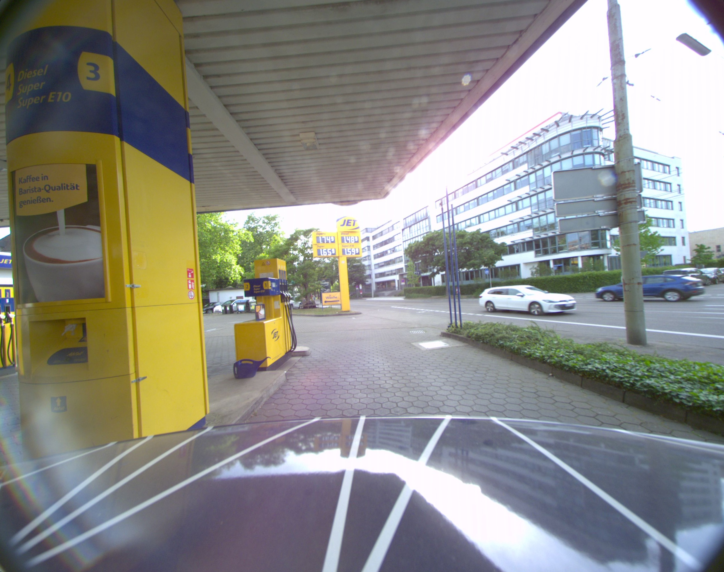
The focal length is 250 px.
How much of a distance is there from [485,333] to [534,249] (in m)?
35.7

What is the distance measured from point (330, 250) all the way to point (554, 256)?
30.2 meters

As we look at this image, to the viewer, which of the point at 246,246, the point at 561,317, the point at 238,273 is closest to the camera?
the point at 561,317

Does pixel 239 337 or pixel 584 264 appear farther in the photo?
pixel 584 264

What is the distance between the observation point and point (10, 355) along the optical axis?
178 centimetres

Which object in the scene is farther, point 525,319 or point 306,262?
point 306,262

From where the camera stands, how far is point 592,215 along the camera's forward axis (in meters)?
6.23

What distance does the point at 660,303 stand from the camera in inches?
555

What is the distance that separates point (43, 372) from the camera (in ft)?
6.40

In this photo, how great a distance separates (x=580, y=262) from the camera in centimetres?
3118

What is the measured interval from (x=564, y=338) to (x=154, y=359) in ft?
32.1

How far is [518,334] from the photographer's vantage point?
6048 mm

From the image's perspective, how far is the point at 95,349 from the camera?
1.80 metres

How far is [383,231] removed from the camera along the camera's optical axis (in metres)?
76.6

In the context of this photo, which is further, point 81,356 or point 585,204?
point 585,204

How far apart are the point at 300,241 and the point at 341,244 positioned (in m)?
9.52

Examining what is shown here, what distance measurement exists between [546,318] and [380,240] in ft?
225

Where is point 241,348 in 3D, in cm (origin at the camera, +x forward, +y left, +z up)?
(460, 220, -109)

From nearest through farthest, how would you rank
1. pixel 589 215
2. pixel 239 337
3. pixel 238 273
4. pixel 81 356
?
1. pixel 81 356
2. pixel 239 337
3. pixel 589 215
4. pixel 238 273

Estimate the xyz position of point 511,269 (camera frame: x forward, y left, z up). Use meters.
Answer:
(44.16, -25.80, 3.34)

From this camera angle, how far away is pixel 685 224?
45.7 metres

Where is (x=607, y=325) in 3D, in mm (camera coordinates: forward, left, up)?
(9491, -9100, -1368)

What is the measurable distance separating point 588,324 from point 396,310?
13.5 meters
